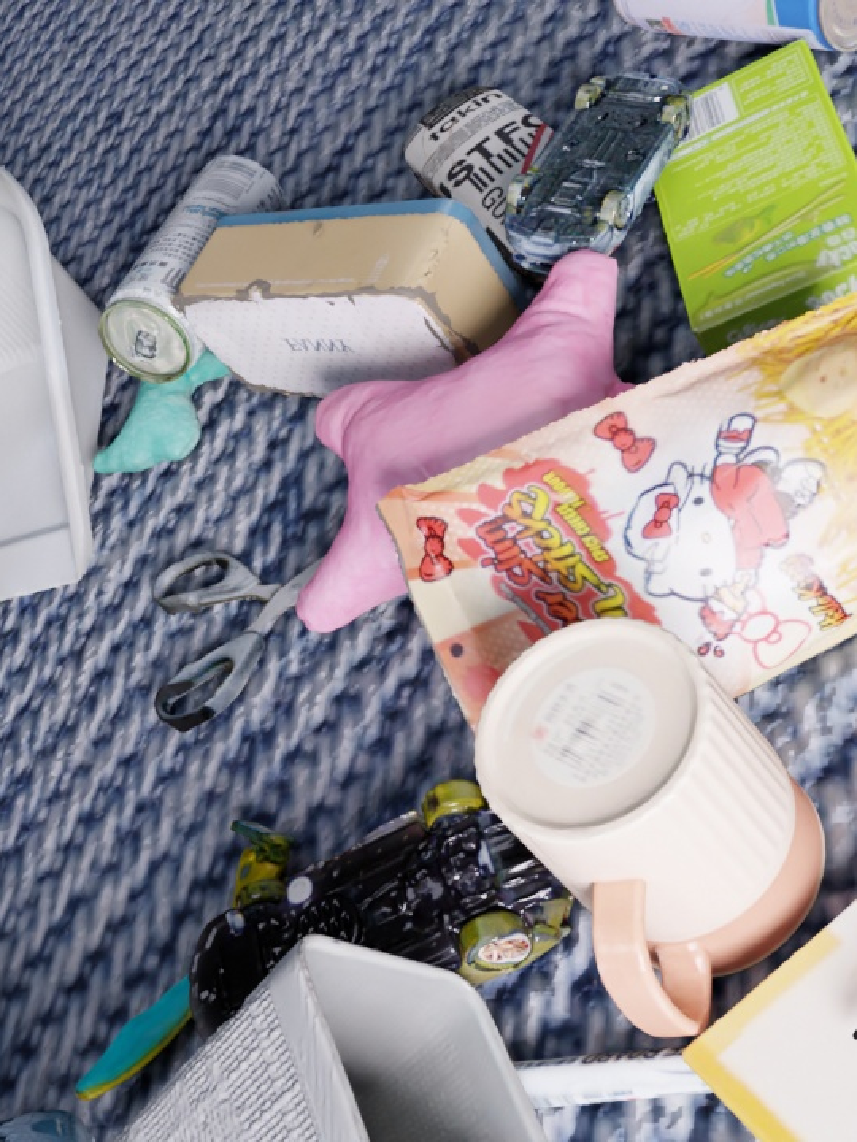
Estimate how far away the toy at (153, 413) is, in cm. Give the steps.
Endpoints: (207, 350), (129, 472)
True size ≈ 8.1 cm
Size in pixels = √((207 − 129)² + (472 − 350)²) = 145 px
Focal length ≈ 1460 px
Depth = focal length × true size / size in pixels = 1460 × 8.1 / 145 = 81.6 cm
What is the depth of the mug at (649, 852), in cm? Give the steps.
Endpoints: (546, 636), (755, 964)
True size ≈ 12.5 cm
Size in pixels = √((755 − 546)² + (964 − 636)²) = 389 px
Depth = focal length × true size / size in pixels = 1460 × 12.5 / 389 = 46.9 cm
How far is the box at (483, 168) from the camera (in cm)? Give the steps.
Endpoints: (404, 149), (507, 233)
True size ≈ 6.7 cm
Size in pixels = √((507 − 404)² + (233 − 149)²) = 133 px
Depth = focal length × true size / size in pixels = 1460 × 6.7 / 133 = 73.5 cm
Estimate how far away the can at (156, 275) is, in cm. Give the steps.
Endpoints: (247, 157), (129, 374)
True size ≈ 14.0 cm
Size in pixels = √((247 − 129)² + (374 − 157)²) = 247 px
Depth = focal length × true size / size in pixels = 1460 × 14.0 / 247 = 82.8 cm
